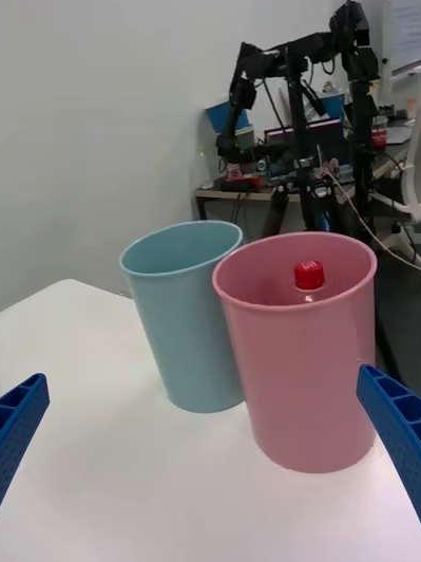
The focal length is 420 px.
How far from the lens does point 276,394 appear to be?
0.42 meters

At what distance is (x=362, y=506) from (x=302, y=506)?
0.06m

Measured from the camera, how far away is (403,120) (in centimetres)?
257.3

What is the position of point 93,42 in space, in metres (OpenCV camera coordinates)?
(-0.455, -0.925, 1.549)

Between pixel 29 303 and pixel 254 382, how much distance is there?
0.75 m

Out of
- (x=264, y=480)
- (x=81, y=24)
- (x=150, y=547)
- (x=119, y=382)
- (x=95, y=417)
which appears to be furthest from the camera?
(x=81, y=24)

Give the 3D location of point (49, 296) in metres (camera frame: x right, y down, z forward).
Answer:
(-0.402, 0.037, 1.022)

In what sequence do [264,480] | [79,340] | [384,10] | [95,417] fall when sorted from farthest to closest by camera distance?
1. [384,10]
2. [79,340]
3. [95,417]
4. [264,480]

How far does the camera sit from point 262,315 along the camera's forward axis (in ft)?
1.23

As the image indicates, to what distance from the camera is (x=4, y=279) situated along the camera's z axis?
4.903ft

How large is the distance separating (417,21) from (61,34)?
290.9cm

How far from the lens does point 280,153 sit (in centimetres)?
126.0

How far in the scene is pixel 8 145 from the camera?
4.615ft

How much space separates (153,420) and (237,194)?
1.47 meters

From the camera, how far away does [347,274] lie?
0.46 m

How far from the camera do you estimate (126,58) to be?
166.4cm

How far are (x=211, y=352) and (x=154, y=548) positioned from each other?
21.6 centimetres

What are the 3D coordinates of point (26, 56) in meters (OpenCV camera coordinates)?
(-0.641, -0.783, 1.385)

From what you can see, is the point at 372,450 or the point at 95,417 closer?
the point at 372,450

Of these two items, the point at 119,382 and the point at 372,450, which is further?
the point at 119,382

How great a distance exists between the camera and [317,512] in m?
0.42

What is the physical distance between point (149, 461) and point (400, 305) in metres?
1.88

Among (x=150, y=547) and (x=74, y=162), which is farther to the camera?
(x=74, y=162)
